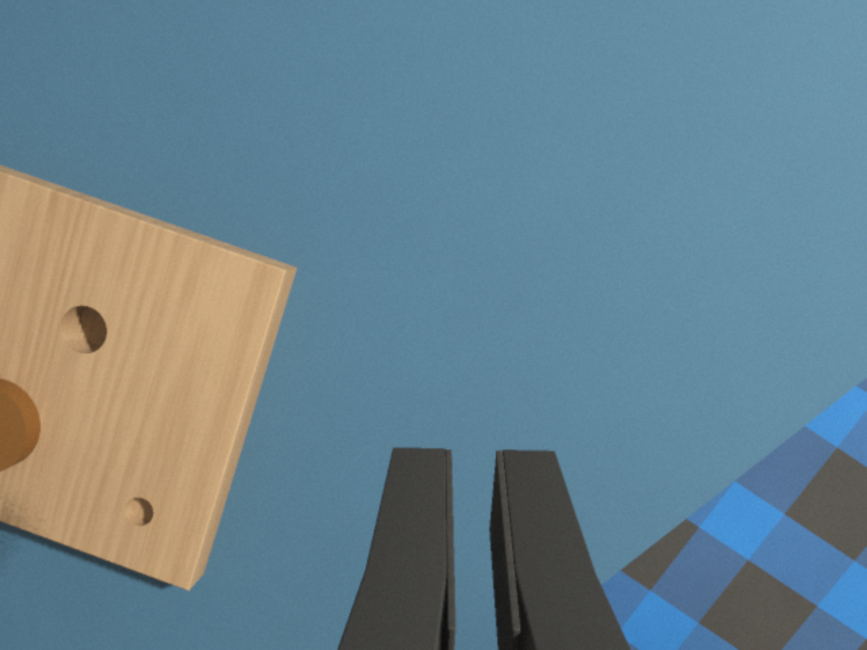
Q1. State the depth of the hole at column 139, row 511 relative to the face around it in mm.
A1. 5 mm.

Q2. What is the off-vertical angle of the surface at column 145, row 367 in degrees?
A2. 90 degrees.

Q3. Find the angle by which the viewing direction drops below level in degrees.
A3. 80 degrees.

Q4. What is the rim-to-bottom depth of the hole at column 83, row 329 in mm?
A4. 12 mm.

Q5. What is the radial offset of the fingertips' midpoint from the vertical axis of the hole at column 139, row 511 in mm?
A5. 125 mm.

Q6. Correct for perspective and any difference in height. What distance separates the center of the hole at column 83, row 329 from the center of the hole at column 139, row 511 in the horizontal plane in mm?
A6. 59 mm.

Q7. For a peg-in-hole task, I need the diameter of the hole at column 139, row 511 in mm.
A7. 9 mm.

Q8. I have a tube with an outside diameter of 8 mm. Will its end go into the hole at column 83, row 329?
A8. Yep.

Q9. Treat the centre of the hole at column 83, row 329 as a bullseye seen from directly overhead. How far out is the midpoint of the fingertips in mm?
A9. 125 mm.

